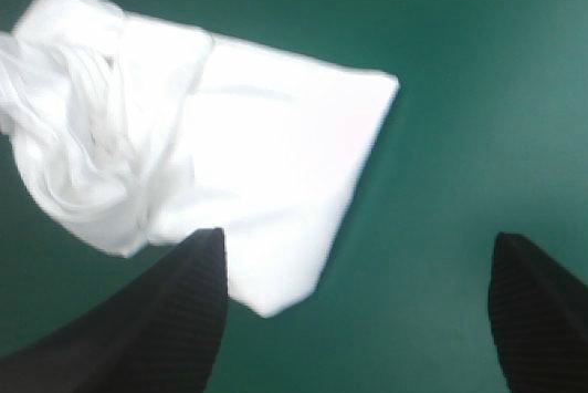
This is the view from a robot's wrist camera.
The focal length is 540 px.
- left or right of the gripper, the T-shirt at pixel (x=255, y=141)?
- left
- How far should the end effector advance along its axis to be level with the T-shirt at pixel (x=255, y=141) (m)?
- 0.213 meters
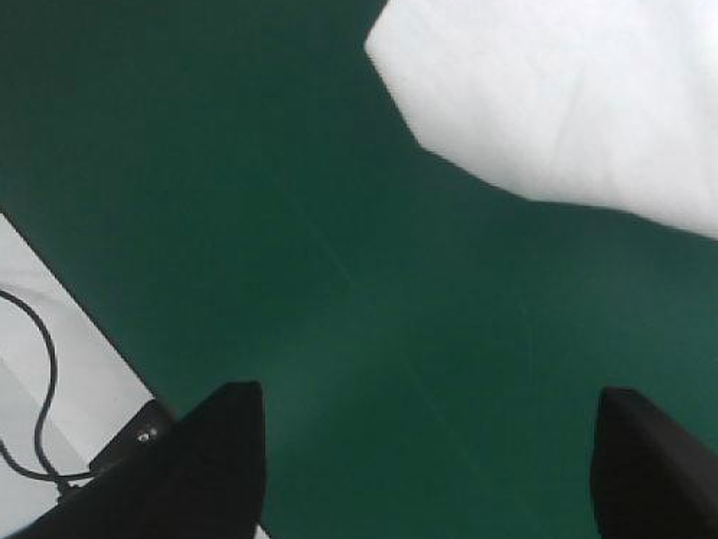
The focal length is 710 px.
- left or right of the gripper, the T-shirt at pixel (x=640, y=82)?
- right
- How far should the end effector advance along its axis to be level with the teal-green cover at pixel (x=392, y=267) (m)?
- 0.083 meters
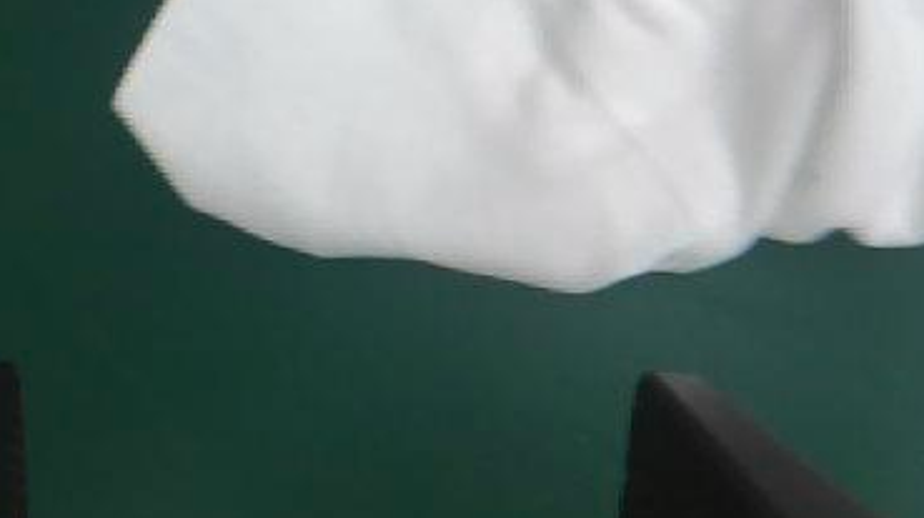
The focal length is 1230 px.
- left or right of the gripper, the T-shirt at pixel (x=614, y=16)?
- right
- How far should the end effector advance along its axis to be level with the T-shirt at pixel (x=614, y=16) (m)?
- 0.112 meters
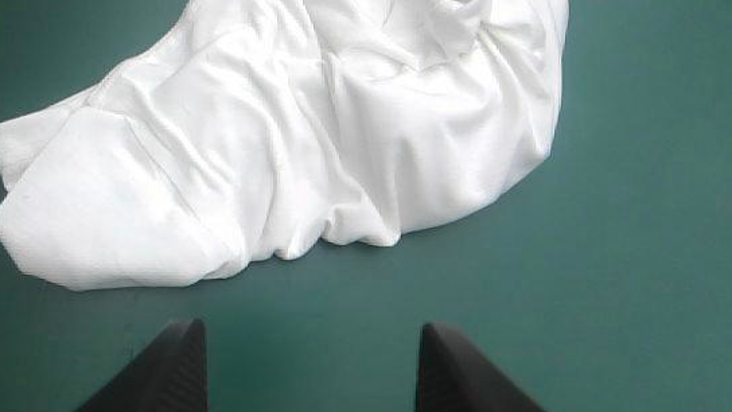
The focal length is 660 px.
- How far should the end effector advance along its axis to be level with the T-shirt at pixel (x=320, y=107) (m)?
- 0.231 meters
